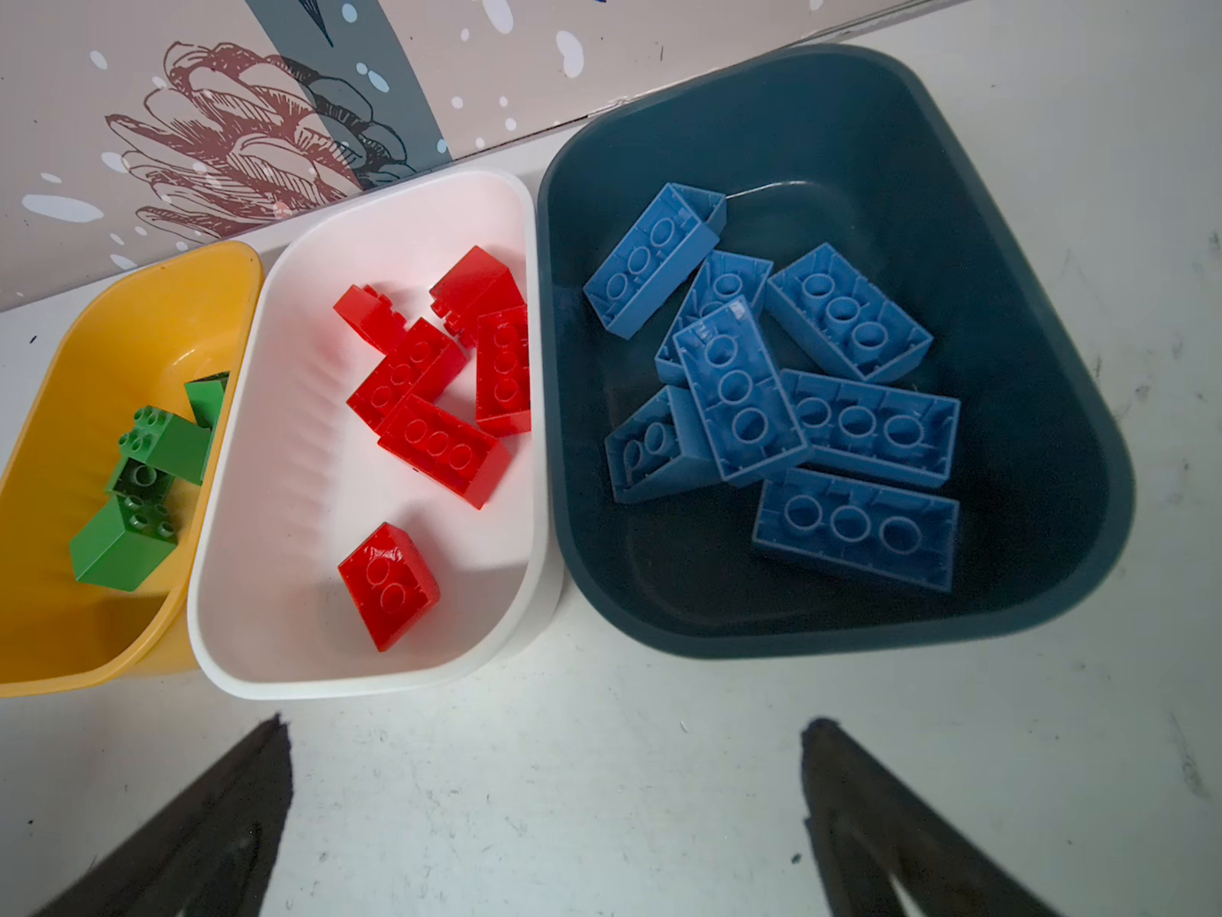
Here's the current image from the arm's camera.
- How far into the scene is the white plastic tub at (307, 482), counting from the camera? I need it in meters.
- approximately 0.289 m
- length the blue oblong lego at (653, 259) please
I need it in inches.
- approximately 3.3 in
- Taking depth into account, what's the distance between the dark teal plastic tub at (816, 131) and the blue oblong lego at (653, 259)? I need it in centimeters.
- approximately 10.0 cm
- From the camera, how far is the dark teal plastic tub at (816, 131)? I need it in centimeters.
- approximately 25.4 cm
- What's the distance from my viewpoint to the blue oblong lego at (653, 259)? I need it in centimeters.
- approximately 25.4 cm
